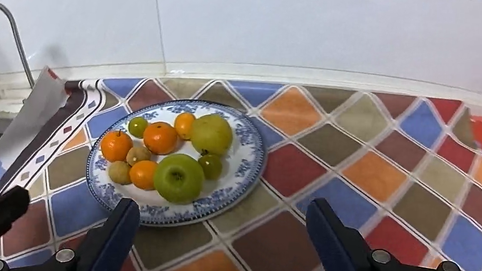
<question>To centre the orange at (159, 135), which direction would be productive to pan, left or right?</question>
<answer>left</answer>
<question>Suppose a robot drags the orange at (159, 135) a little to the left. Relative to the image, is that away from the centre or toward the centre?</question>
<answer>away from the centre</answer>
